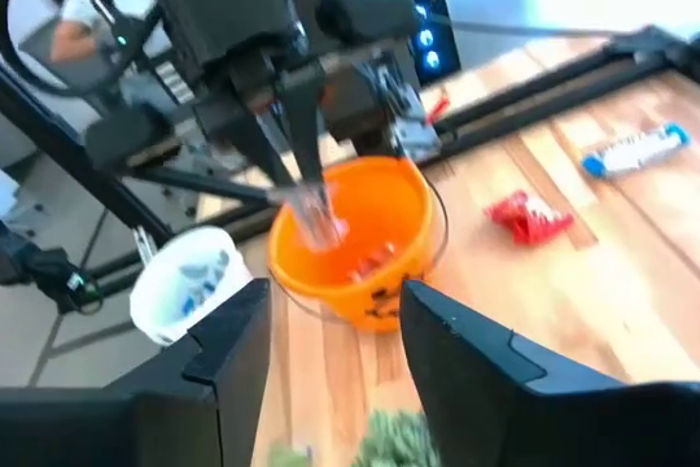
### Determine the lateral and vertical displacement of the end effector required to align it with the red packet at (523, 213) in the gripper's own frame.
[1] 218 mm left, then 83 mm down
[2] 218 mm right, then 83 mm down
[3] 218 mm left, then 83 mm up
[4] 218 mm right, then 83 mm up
[2] 218 mm right, then 83 mm down

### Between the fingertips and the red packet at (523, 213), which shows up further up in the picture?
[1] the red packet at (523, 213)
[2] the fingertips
[1] the red packet at (523, 213)

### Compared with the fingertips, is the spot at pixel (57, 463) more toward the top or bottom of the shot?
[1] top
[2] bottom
[2] bottom

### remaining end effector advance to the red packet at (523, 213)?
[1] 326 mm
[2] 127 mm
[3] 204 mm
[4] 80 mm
[1] 326 mm

